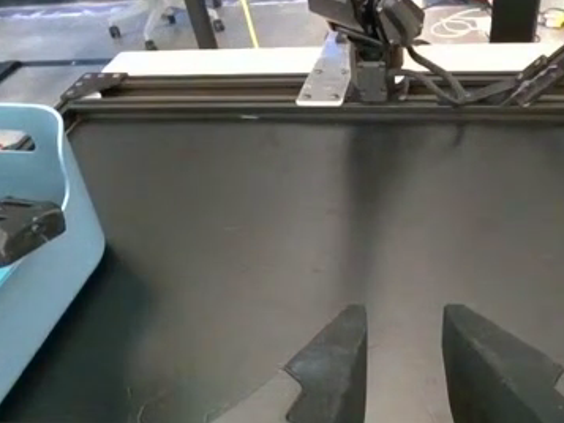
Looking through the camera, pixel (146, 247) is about 0.46 metres away.
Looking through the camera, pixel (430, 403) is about 0.30 metres away.
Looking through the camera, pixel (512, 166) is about 0.44 metres away.
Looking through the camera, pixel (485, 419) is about 0.07 metres away.
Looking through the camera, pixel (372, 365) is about 0.33 metres away.
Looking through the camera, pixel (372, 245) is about 0.41 metres away.
